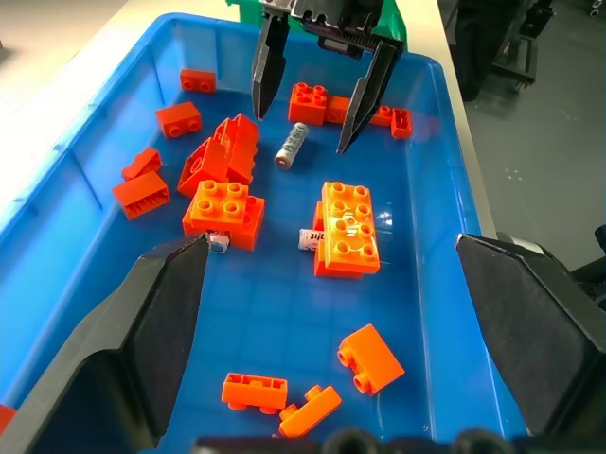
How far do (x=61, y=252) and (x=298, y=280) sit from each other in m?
0.131

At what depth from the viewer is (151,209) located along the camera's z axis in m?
0.243

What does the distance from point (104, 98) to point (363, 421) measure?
0.755 feet

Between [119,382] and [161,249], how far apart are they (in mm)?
29

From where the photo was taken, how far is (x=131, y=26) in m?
0.386

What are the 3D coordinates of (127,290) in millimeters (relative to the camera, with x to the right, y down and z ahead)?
(-32, 12, 68)

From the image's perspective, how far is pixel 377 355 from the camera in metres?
0.188

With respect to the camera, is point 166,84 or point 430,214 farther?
point 166,84

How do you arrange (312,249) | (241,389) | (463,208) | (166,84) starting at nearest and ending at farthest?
1. (241,389)
2. (463,208)
3. (312,249)
4. (166,84)

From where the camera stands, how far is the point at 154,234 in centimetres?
23.4

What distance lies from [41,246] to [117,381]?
6.16 inches

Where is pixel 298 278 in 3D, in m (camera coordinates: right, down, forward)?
(-0.003, 0.031, 0.228)

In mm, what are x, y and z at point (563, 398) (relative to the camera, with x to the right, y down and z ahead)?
(45, 29, 63)

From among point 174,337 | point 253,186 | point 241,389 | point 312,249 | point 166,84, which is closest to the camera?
point 174,337

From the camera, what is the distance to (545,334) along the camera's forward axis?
67 millimetres

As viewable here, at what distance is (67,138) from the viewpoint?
197 mm

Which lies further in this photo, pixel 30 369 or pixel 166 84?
pixel 166 84

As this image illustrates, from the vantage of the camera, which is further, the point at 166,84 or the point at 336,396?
the point at 166,84

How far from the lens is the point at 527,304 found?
0.071 m

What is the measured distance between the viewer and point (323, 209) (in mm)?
231

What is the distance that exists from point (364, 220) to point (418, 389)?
3.81 inches

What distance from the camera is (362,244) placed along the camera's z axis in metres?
0.213

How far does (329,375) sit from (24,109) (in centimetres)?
30.4
